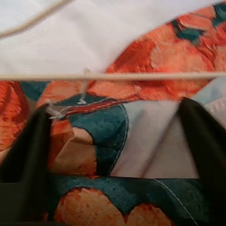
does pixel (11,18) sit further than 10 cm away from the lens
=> yes
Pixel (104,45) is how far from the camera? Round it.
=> 18 cm
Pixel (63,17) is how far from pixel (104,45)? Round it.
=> 4 cm
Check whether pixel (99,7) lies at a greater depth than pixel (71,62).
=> yes
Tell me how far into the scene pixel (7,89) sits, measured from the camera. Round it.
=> 14 cm
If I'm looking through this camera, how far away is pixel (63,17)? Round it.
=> 19 cm
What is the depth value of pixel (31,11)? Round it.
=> 19 cm
